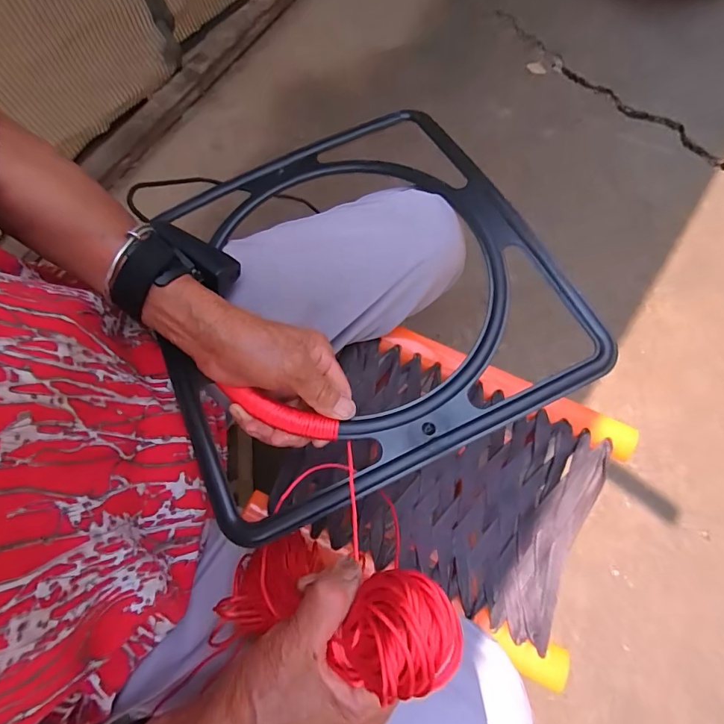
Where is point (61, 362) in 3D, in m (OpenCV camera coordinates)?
(-0.169, 0.000, 0.228)

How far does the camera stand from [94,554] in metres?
0.238

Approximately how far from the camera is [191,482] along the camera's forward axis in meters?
0.342

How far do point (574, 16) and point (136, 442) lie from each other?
131.2cm

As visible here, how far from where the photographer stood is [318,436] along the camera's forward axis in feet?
1.051

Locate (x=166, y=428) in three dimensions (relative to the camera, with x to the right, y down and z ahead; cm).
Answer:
(-15.5, 5.1, 32.8)

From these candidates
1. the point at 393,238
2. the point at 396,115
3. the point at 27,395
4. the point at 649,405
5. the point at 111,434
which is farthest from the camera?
the point at 649,405

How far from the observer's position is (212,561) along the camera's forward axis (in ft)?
1.239

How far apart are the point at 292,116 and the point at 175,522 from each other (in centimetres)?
91.3

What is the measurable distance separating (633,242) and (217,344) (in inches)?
34.23

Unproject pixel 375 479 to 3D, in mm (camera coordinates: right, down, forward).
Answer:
(7, 81, 311)

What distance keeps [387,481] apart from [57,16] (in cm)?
216.4

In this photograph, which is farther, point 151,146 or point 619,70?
point 619,70

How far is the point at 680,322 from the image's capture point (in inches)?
32.63

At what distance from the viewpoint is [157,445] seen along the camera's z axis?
1.059 feet

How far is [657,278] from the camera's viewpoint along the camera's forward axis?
83.7 centimetres

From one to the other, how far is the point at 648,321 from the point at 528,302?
211 millimetres

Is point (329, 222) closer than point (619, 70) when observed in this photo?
Yes

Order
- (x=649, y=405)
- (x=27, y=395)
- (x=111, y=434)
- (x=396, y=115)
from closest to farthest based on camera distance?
(x=27, y=395)
(x=111, y=434)
(x=396, y=115)
(x=649, y=405)

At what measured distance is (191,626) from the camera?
1.140 feet

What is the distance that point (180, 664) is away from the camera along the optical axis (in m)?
0.332

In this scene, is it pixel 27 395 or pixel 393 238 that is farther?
pixel 393 238

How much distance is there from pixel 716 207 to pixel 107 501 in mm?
1103
